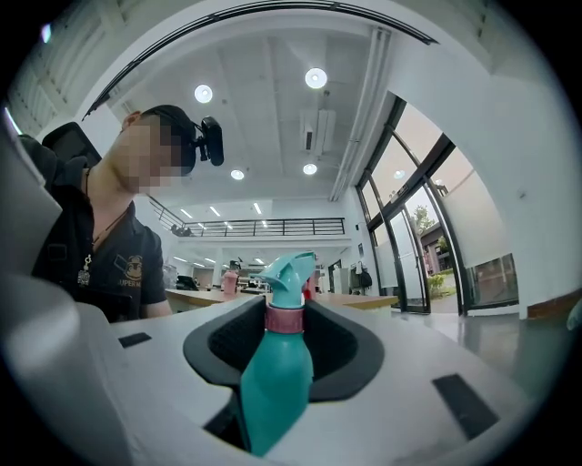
i need the depth for the pink screw collar at (284, 319)
Measure in feet.
0.3 ft
Please tell me whether the spot at pixel (360, 272) or the spot at pixel (346, 288) is farther from the camera.
A. the spot at pixel (360, 272) B. the spot at pixel (346, 288)
B. the spot at pixel (346, 288)
Can you tell how far the spot at pixel (336, 162) is from the camera?
A. 38.8 ft B. 23.8 ft C. 63.2 ft D. 14.6 ft
D. 14.6 ft
Which is the more distant of the spot at pixel (298, 302) and the spot at pixel (340, 231)?
A. the spot at pixel (298, 302) B. the spot at pixel (340, 231)
B. the spot at pixel (340, 231)
How far would I have to move to get from the spot at pixel (353, 113) to the spot at pixel (298, 302) in a straight line?
A. 6.0 ft B. 15.5 ft C. 9.6 ft D. 25.0 ft
B. 15.5 ft
Please tell me the depth of the spot at pixel (382, 204) as seen from the camera.
A. 17.2 ft B. 10.5 ft
B. 10.5 ft
